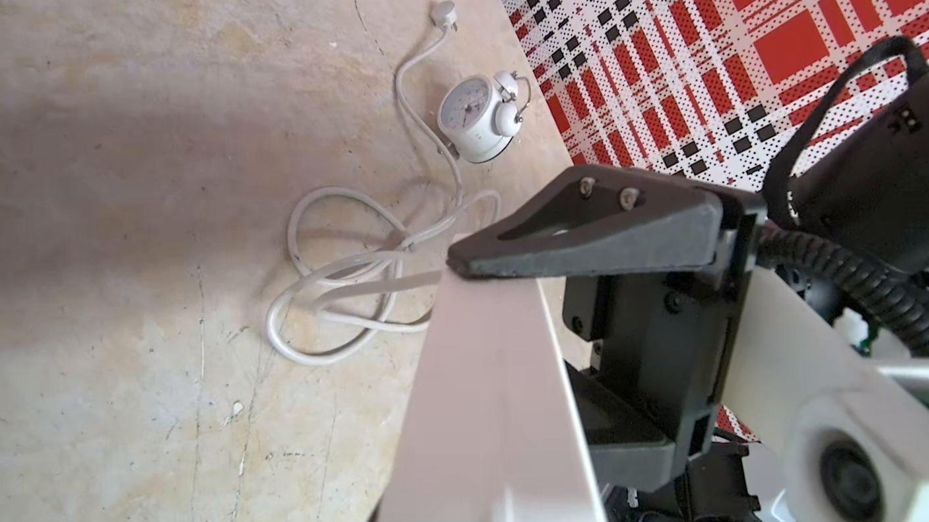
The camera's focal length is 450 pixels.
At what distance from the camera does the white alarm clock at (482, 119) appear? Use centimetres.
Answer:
~47 cm
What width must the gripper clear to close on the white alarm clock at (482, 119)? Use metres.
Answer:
~0.10 m
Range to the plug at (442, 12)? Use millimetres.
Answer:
~591 mm
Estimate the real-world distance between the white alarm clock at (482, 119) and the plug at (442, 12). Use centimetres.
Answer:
~21 cm
